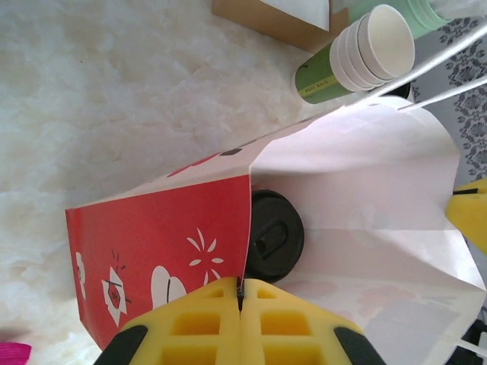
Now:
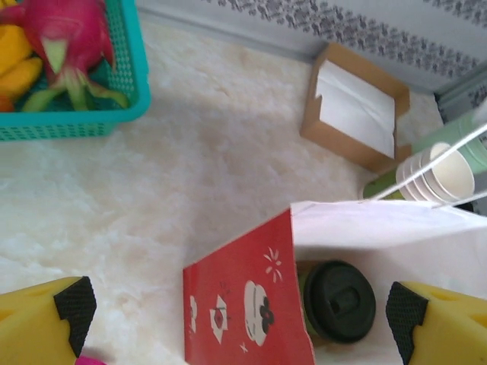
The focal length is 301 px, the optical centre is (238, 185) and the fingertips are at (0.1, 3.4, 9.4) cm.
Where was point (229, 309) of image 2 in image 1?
[127, 290]
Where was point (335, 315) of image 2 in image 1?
[262, 255]
